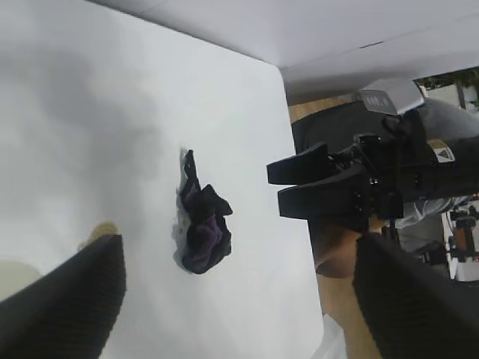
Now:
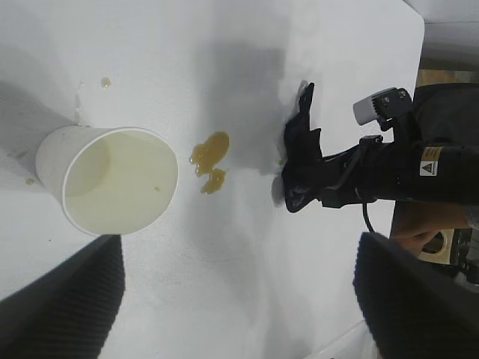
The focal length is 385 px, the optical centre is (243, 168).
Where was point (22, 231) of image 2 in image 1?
out of view
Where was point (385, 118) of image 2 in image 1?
moved
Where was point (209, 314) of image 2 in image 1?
out of view
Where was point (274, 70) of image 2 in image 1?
[149, 150]
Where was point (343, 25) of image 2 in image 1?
[204, 92]
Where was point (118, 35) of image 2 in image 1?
out of view
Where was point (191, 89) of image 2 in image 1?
[63, 194]
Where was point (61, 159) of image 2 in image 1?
out of view
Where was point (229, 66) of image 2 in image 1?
[99, 160]
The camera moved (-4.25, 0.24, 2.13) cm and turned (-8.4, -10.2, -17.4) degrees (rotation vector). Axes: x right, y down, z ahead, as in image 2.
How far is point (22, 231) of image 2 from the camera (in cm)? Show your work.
Match in image 1: out of view, so can't triangulate
Depth by eye ≈ 26.2 cm
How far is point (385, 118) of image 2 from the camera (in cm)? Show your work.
Match in image 1: it moved, so can't triangulate
Depth by eye ≈ 32.6 cm
